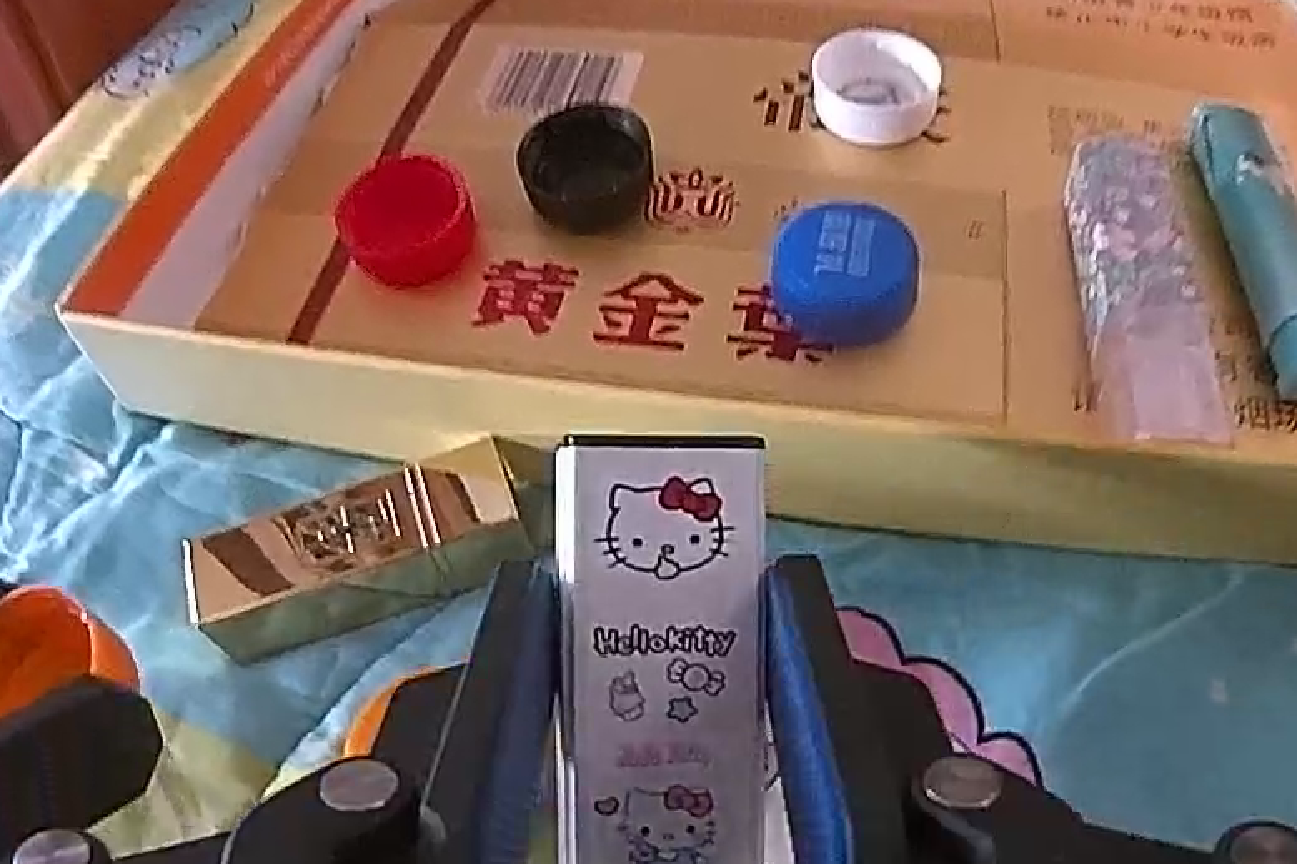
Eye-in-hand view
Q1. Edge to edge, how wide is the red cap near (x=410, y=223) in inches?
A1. About 1.2 inches.

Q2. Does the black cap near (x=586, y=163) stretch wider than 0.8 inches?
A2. Yes.

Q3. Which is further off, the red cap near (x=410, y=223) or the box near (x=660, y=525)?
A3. The red cap.

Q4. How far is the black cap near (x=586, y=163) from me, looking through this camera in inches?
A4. About 9.0 inches.

